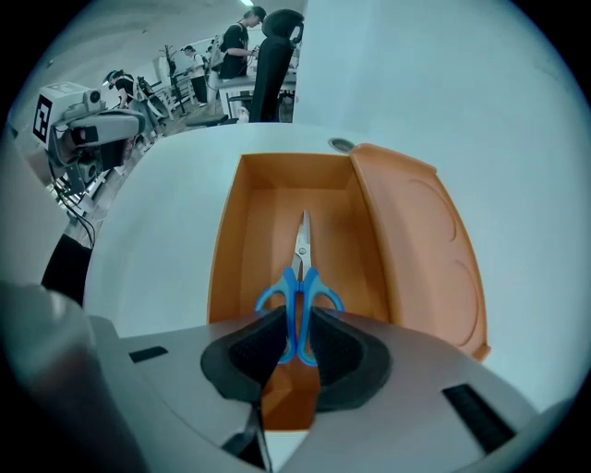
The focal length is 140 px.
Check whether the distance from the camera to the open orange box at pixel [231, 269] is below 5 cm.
no
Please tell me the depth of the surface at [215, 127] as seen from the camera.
28.5 cm
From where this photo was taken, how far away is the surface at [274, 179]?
17.2 cm
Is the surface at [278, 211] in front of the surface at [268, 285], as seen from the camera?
no
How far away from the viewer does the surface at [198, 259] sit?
14.8 cm
